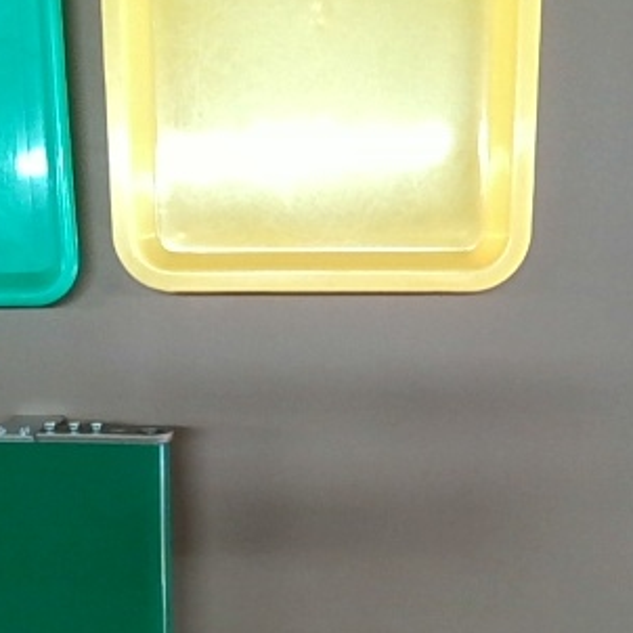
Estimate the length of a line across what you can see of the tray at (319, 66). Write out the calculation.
True size ≈ 26.3 cm
Edges: (107, 97), (535, 97)
Size in the image = 535 - 107 = 428 px
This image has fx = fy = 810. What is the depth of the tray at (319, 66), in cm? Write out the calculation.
Distance from the camera = focal length × true size / size in the image = 810 × 26.3 / 428 = 49.8 cm
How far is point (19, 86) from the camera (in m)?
0.519
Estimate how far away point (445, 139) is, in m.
0.524
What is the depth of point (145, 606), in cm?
51.7
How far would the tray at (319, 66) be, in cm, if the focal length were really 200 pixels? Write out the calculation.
Distance from the camera = focal length × true size / size in the image = 200 × 26.3 / 428 = 12.3 cm
